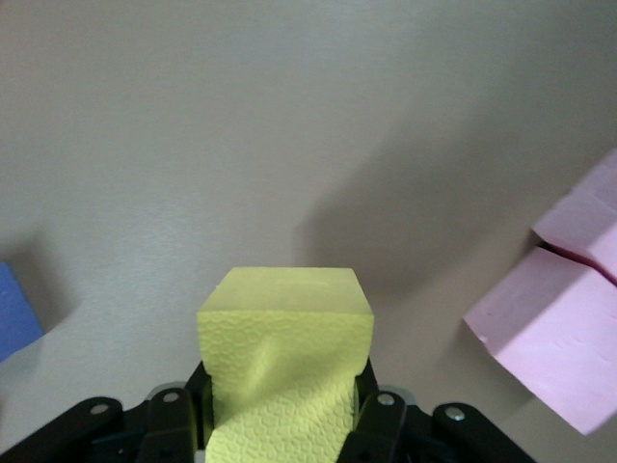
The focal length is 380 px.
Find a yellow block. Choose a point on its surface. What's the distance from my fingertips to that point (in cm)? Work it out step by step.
Where the fingertips would meet: pixel (288, 377), depth ~ 16.4 cm
Yellow block: pixel (285, 333), depth ~ 12.3 cm
Forward = object depth - fingertip depth = 12.3 - 16.4 = -4.1 cm
Right of the fingertips ~ 0.2 cm
Down from the fingertips ~ -3.0 cm
Straight-line distance = sqrt(forward**2 + right**2 + down**2) = sqrt((-4.1)**2 + 0.2**2 + (-3.0)**2) = 5.1 cm
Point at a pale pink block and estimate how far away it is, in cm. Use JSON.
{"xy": [547, 322], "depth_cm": 17.8}
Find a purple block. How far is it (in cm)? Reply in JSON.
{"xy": [20, 328], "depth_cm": 25.1}
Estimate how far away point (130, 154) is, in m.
0.23
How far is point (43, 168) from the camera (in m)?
0.24
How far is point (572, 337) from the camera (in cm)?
17.8
